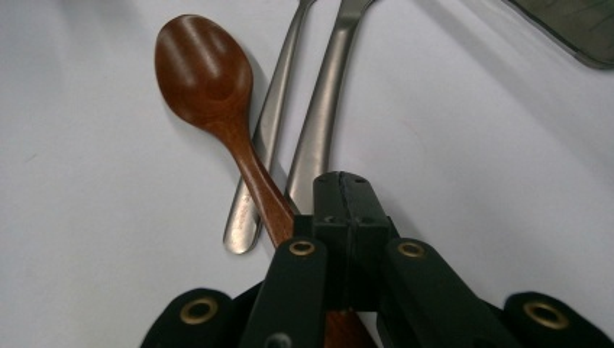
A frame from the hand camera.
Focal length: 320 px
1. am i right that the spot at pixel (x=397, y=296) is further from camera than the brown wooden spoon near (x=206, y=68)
No
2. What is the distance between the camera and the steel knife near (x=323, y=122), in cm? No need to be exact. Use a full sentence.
The distance from the camera to the steel knife near (x=323, y=122) is 13 cm.
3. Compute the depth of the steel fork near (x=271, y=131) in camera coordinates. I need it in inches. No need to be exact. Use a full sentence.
The depth of the steel fork near (x=271, y=131) is 5 in.
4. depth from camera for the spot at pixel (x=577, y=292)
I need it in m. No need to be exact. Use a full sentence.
From where the picture was taken, the spot at pixel (x=577, y=292) is about 0.09 m away.
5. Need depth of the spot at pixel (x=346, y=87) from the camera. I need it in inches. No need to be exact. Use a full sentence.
Measured from the camera, the spot at pixel (x=346, y=87) is 5 in away.
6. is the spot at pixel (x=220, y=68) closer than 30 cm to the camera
Yes
